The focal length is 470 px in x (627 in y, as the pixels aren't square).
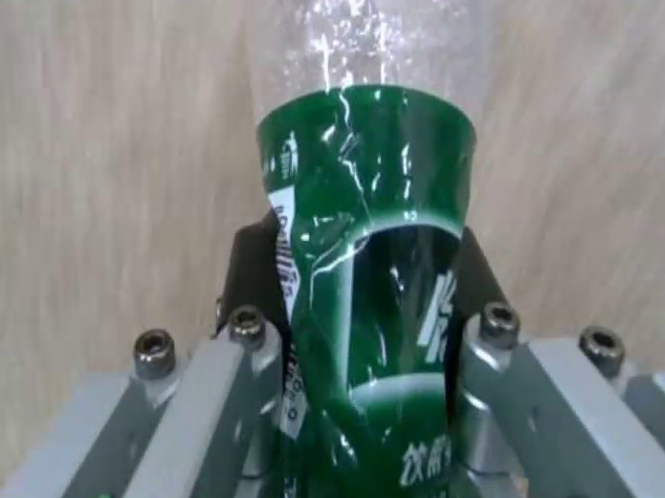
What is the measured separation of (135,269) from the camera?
23.9 centimetres

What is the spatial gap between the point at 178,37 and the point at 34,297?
13.8 cm

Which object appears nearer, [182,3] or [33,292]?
[33,292]

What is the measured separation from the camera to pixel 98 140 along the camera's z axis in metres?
0.257

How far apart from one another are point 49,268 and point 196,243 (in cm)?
7.9

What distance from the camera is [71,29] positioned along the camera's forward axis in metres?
0.275

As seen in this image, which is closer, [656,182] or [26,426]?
[26,426]

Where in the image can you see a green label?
[368, 265]

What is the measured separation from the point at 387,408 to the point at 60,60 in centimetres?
27.3

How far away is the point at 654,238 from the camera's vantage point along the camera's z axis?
25.3 cm

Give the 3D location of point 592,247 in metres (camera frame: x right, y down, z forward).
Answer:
(0.134, -0.001, 0.251)

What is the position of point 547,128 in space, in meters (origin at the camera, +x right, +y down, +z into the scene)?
(0.120, -0.051, 0.267)

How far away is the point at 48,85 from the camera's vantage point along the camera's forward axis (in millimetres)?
264

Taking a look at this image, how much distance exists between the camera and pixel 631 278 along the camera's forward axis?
0.247 meters

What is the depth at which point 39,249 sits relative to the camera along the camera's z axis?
0.787 feet

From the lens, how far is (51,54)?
0.886ft

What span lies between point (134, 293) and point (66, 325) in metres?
0.036
